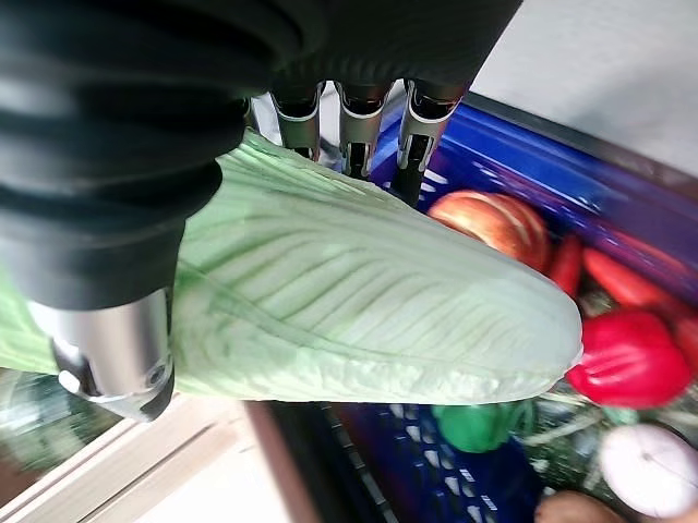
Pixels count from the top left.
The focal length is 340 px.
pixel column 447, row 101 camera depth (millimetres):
117
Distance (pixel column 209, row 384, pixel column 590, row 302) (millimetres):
428
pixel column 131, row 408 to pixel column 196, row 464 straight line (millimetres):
380
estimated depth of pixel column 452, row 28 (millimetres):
71
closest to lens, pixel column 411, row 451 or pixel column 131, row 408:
pixel column 131, row 408
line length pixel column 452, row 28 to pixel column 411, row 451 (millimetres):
410
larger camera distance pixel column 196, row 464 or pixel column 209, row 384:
pixel column 196, row 464
